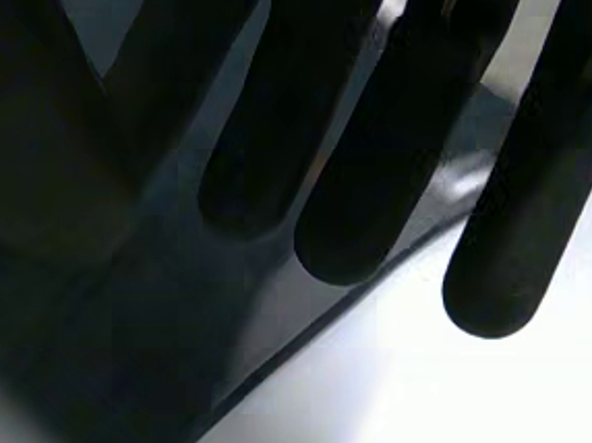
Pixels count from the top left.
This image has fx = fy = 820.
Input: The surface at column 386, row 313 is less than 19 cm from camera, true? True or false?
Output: False
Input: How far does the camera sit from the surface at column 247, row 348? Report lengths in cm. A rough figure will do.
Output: 21 cm
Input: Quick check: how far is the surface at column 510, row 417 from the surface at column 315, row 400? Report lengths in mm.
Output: 89 mm
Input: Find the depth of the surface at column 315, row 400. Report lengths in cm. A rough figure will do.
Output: 22 cm
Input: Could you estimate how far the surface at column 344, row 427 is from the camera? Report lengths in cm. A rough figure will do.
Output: 22 cm
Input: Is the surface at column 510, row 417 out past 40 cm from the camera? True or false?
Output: False
